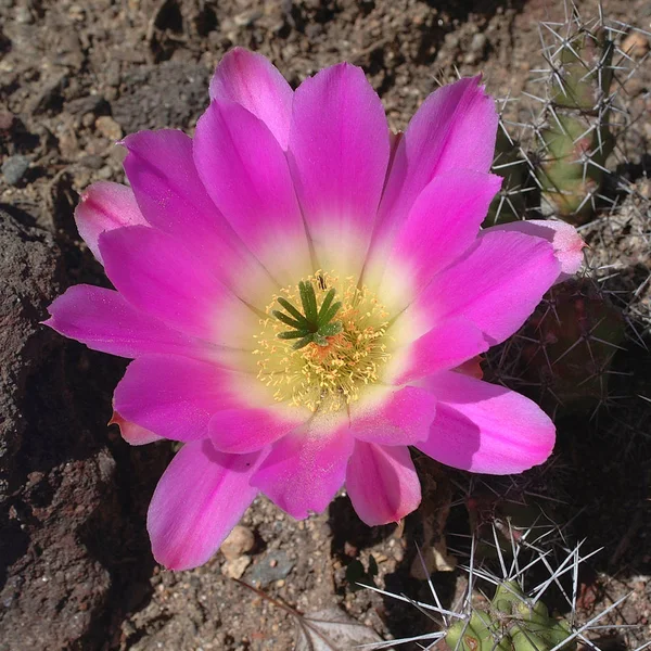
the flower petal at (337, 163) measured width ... 1.6 cm.
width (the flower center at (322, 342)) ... 2.3 cm.
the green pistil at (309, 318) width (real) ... 1.2 cm.
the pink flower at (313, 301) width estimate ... 7.7 cm.
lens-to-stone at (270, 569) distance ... 23.0 cm.
